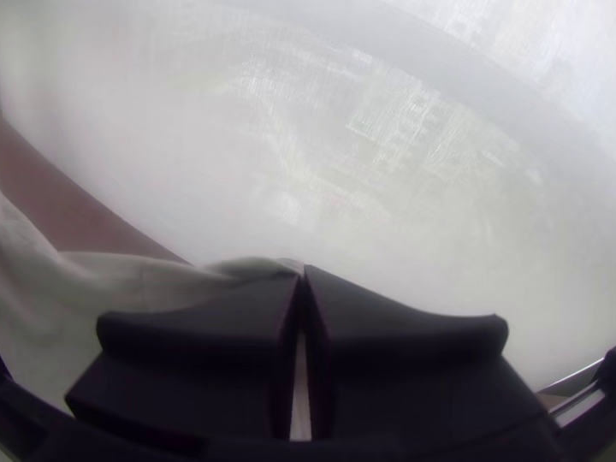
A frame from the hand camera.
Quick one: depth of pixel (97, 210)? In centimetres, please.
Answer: About 19.6 cm.
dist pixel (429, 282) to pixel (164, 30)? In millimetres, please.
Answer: About 420 mm.
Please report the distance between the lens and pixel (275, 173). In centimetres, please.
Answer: About 28.4 cm.
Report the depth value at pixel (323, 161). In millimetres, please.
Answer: About 286 mm.
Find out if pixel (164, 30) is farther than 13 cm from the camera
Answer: Yes.
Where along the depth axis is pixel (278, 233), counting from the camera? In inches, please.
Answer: About 10.9 in.
